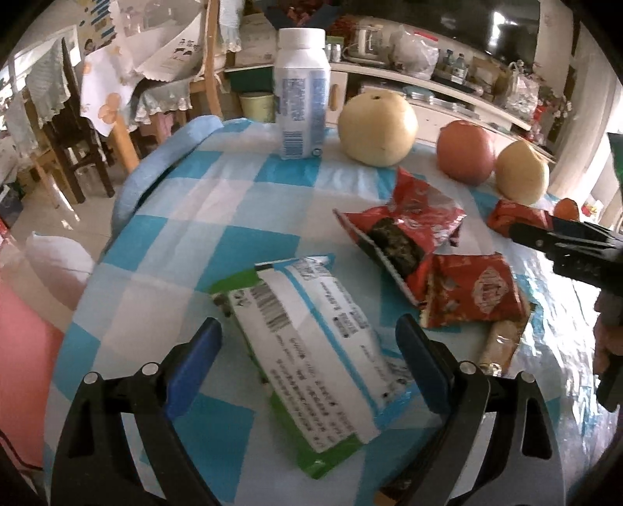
From the viewpoint of this photo, the apple near <465, 151> is 189mm away.
The scene depth at the white bottle near <301, 93> is 171mm.
The distance between the lens and the spot at pixel <156, 178> is 215mm.
In camera coordinates, the counter near <163, 233> has a depth of 163mm.
The distance of the white bottle near <301, 93> from the counter near <163, 233> is about 163mm.
